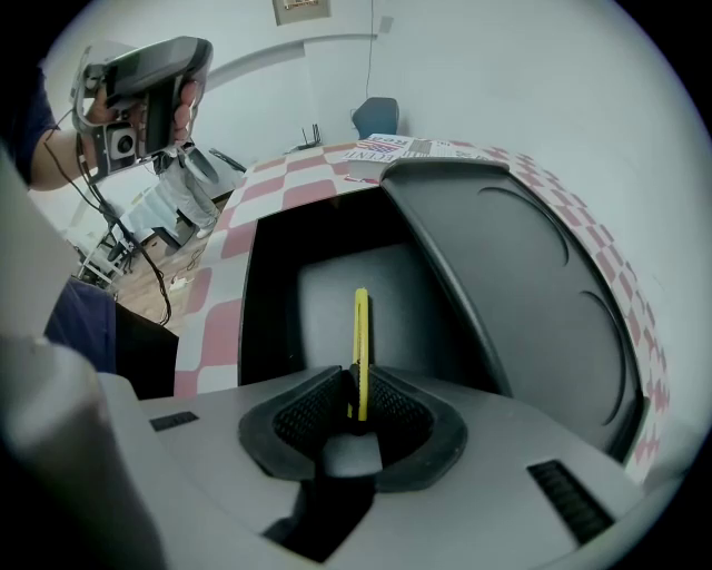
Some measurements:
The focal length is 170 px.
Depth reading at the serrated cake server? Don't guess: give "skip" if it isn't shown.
skip
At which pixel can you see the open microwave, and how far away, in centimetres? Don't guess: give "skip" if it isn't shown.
skip
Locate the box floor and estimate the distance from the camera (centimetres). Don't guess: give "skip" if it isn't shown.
column 324, row 300, 14.1 centimeters
